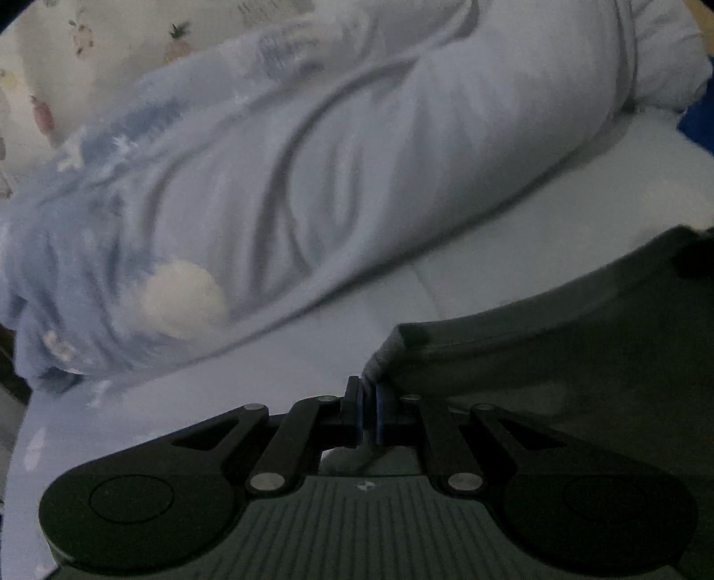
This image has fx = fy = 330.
> What's the camera's distance to the spot at <357, 249>?
A: 12 cm
B: 20 cm
C: 35 cm
B
> how far away is the spot at <275, 166> from the camera in this shot
A: 19 cm
B: 32 cm
A
> What's the straight distance from the spot at <275, 166> over to the spot at <286, 49>?
A: 24 cm
B: 7 cm
C: 44 cm
D: 13 cm
A
> Answer this for the image: the spot at <340, 372> closer to the camera than the spot at <328, 319>?
A: Yes
B: No
A
> Work out how far the spot at <614, 94> is from the camera's viewpoint.
A: 42 cm
B: 19 cm
C: 192 cm
D: 89 cm
B
> Estimate depth: the spot at <286, 49>.
A: 51 cm
B: 90 cm
C: 29 cm
D: 17 cm
C
